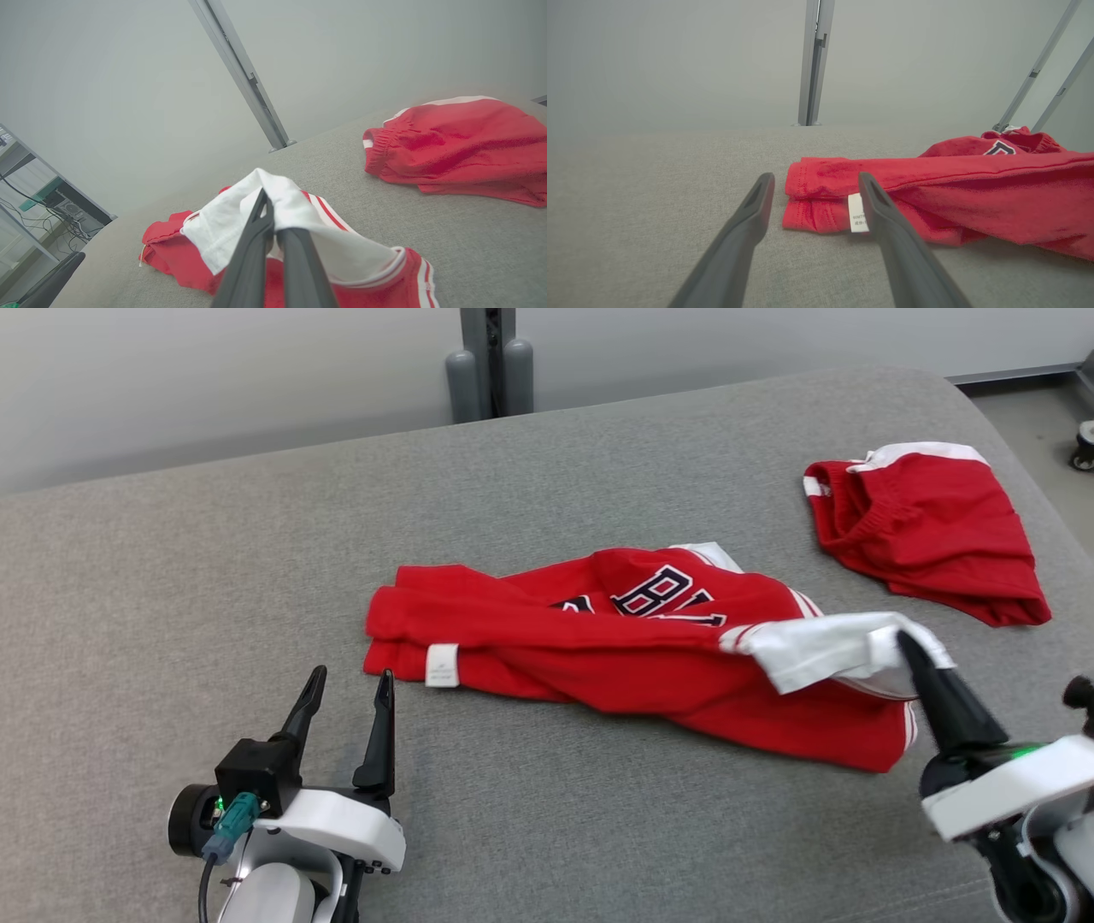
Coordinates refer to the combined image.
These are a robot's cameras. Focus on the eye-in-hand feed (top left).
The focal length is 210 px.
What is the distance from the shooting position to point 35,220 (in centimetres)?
184.8

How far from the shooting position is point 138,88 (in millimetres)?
687

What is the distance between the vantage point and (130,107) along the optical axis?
72.9 centimetres

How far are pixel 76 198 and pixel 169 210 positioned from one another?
1649mm

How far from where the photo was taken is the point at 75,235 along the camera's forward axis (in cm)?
168.0

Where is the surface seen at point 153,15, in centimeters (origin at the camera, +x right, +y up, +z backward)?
(-32.6, 42.5, -56.5)

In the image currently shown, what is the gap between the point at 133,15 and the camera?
0.57 metres

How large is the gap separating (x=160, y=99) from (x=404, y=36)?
2.454 ft

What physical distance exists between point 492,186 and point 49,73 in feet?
3.69

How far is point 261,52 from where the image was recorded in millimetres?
603

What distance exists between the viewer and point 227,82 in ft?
2.15

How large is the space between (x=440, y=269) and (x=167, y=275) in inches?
12.62

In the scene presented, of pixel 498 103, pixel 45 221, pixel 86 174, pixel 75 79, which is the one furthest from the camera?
pixel 45 221

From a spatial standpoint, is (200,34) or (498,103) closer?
(498,103)

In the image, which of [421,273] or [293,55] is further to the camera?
[293,55]

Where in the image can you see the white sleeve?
(282,205)

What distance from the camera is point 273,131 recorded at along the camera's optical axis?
745 millimetres

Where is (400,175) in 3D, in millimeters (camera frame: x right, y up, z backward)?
(144, -5, -233)

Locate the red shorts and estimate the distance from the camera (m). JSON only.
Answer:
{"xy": [460, 145], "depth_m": 0.197}
